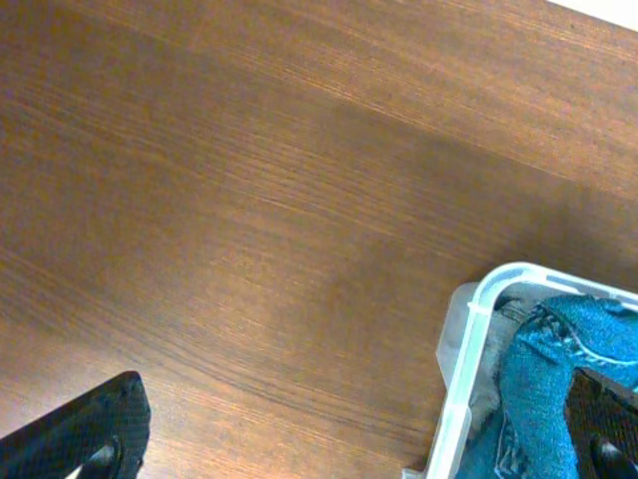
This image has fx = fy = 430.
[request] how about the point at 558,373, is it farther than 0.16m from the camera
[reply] yes
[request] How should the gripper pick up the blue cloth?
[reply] Pinch a raised fold of the cloth and lift it straight up, keeping clear of the rim around it.
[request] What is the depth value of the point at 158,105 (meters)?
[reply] Estimated at 0.396m.
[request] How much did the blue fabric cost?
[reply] I can't tell its price from a photo.
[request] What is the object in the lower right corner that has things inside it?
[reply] A white plastic bin
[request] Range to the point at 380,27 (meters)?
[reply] That's 0.382m.
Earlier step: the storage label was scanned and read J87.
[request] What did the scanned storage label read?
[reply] J87
